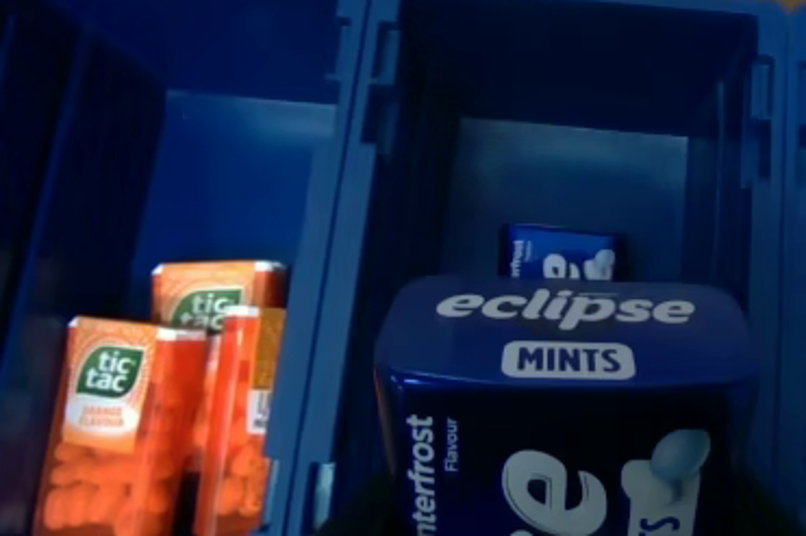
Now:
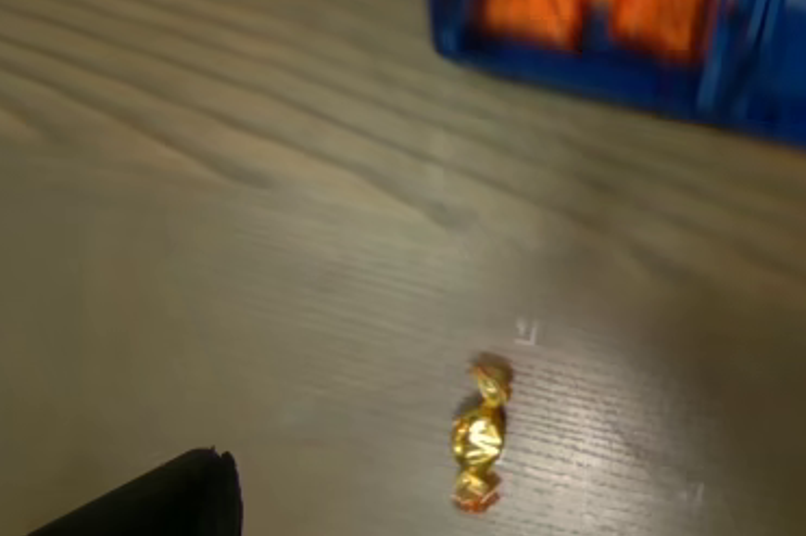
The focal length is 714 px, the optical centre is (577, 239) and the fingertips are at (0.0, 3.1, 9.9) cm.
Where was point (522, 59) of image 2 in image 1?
out of view
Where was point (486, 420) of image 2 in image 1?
out of view
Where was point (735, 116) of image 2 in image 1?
out of view
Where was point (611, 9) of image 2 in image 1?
[199, 490]
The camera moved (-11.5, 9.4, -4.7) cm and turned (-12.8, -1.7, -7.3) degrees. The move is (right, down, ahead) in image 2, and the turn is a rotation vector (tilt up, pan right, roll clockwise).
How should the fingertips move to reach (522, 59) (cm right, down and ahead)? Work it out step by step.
In image 1: out of view, so can't triangulate
Depth ≈ 25.1 cm
Right of the camera = (x - centre x) × depth / focal length = (522 - 577) × 25.1 / 714 = -1.9 cm
Down from the camera = (y - centre y) × depth / focal length = (59 - 239) × 25.1 / 714 = -6.3 cm
Offset = (right, down, depth) - fingertips = (-1.9, -6.3, 25.1) - (0.0, 3.1, 9.9) = (-1.9, -9.4, 15.2) cm
Between the fingers? no
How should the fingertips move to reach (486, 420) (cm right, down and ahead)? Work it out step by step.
In image 1: out of view, so can't triangulate
Depth ≈ 27.6 cm
Right of the camera = (x - centre x) × depth / focal length = (486 - 577) × 27.6 / 714 = -3.5 cm
Down from the camera = (y - centre y) × depth / focal length = (420 - 239) × 27.6 / 714 = 7.0 cm
Offset = (right, down, depth) - fingertips = (-3.5, 7.0, 27.6) - (0.0, 3.1, 9.9) = (-3.5, 3.9, 17.7) cm
Between the fingers? no
